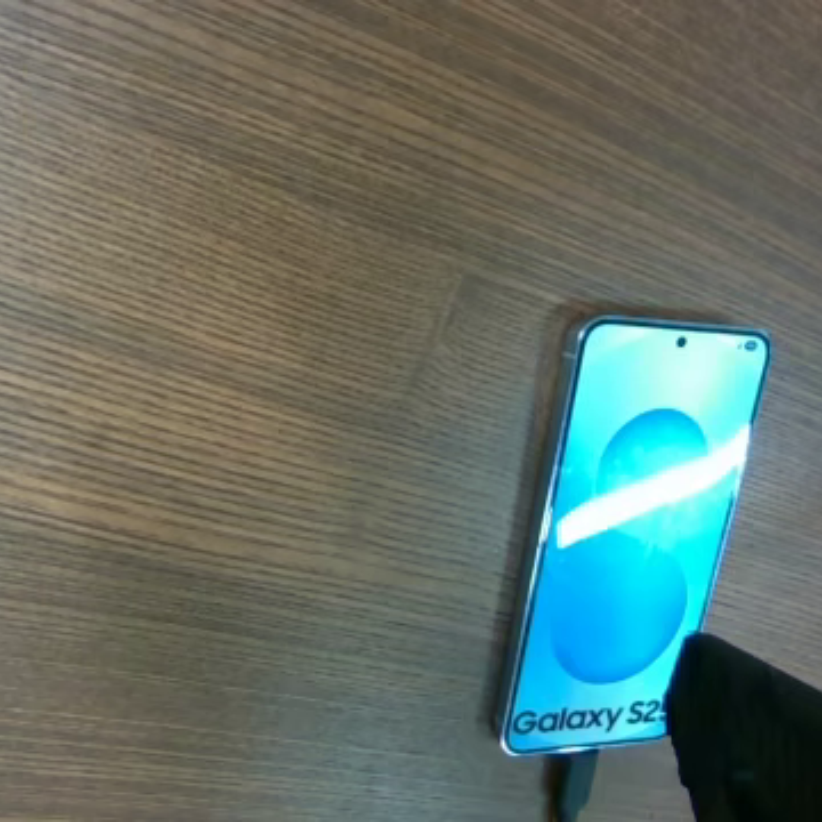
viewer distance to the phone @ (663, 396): 22.3cm
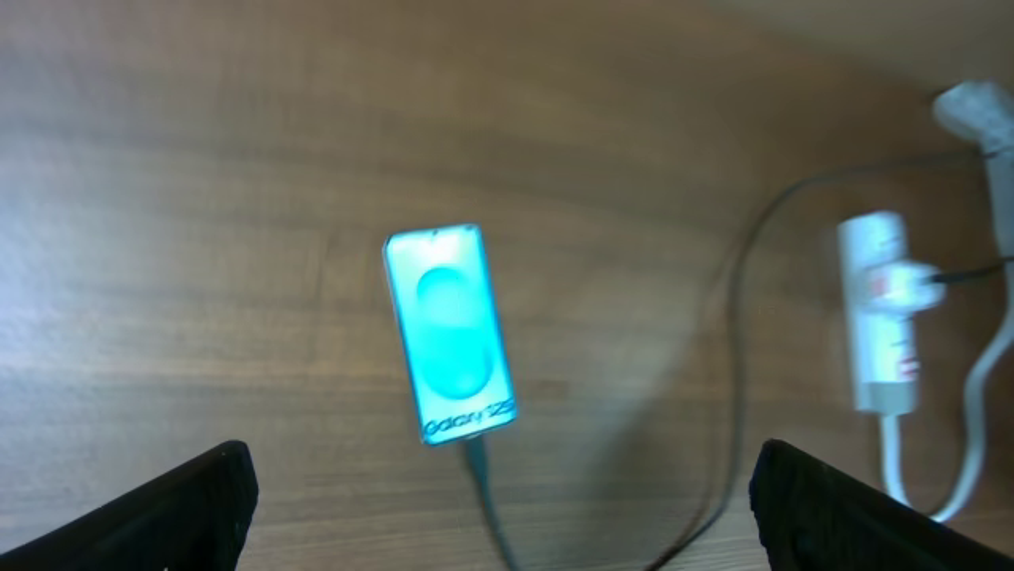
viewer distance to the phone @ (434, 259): 36.3cm
